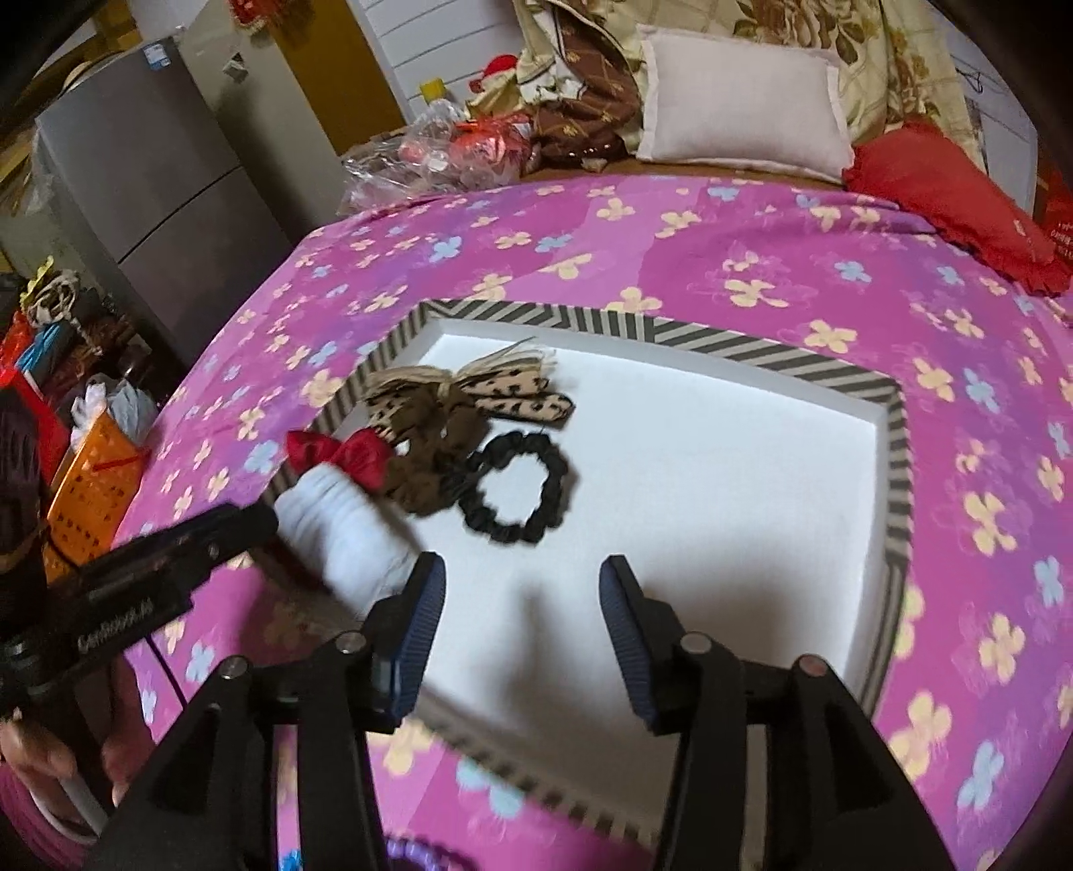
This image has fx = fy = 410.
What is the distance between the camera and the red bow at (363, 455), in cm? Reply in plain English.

The red bow at (363, 455) is at a depth of 24.1cm.

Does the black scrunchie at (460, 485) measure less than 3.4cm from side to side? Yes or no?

no

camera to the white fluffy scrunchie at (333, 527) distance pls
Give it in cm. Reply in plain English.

The white fluffy scrunchie at (333, 527) sits 19.2cm from the camera.

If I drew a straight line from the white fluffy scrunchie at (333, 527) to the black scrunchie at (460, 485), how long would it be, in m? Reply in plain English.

The direct distance between the white fluffy scrunchie at (333, 527) and the black scrunchie at (460, 485) works out to 0.070m.

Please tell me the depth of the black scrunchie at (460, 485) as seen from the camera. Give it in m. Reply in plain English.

The camera sees the black scrunchie at (460, 485) at a depth of 0.214m.

